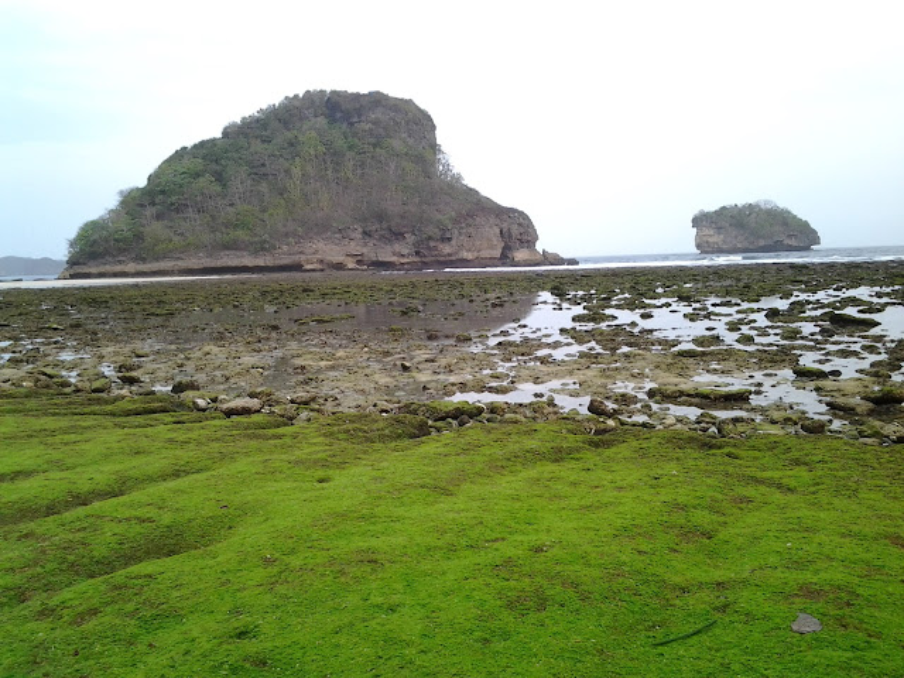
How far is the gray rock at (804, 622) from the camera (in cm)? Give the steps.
Edge pixels: (790, 626), (822, 626)
True span ≈ 18.4 cm
Span in pixels = 822 - 790 = 32 px
Focal length ≈ 570 px
Depth = focal length × true span / span in pixels = 570 × 18.4 / 32 = 327.8 cm
